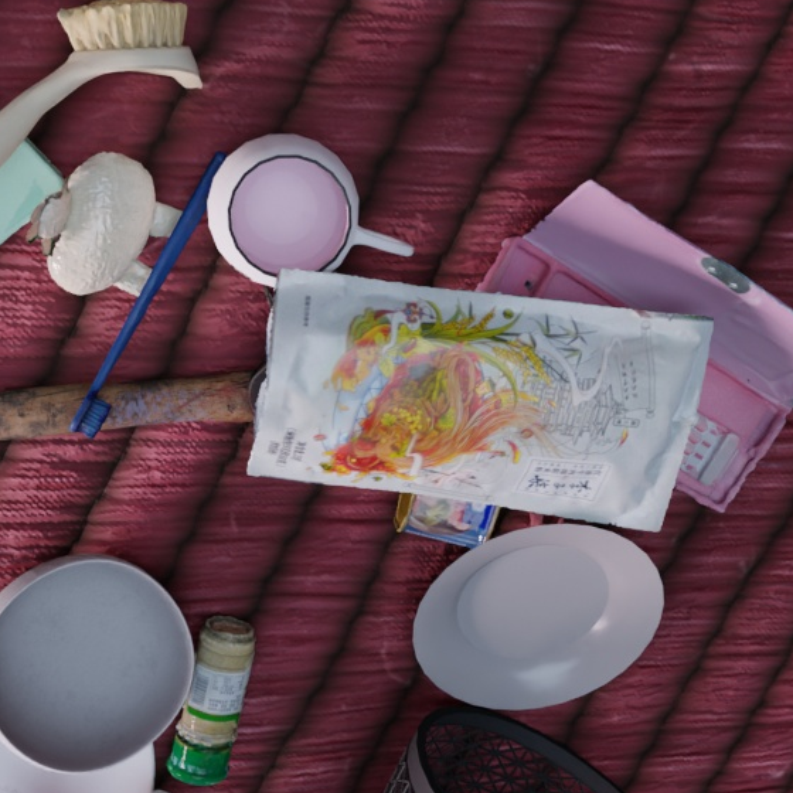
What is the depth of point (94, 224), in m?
0.74
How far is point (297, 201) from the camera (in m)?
0.74
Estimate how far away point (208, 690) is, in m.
0.84
